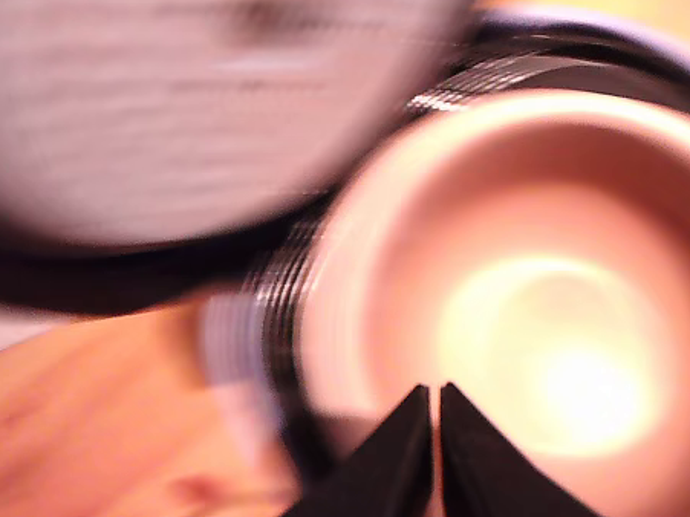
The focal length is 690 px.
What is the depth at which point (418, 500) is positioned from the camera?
0.11 meters

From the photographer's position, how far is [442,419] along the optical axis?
11.6cm

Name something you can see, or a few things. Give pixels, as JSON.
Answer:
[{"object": "pot", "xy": [554, 323]}]

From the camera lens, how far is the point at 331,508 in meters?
0.09

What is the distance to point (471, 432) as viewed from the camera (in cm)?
10.8

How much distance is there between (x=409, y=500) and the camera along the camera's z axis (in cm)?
9.9
